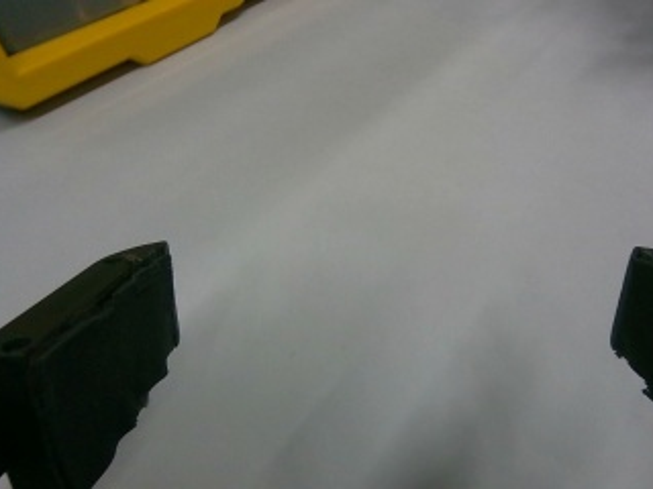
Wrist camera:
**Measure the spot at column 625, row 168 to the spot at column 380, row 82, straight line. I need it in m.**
About 0.130 m

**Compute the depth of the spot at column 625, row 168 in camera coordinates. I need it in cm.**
About 19.9 cm

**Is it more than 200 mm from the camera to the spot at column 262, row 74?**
Yes

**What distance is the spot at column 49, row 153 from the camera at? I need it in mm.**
About 208 mm

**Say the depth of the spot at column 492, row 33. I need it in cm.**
About 27.7 cm

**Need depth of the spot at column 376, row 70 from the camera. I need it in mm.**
About 250 mm

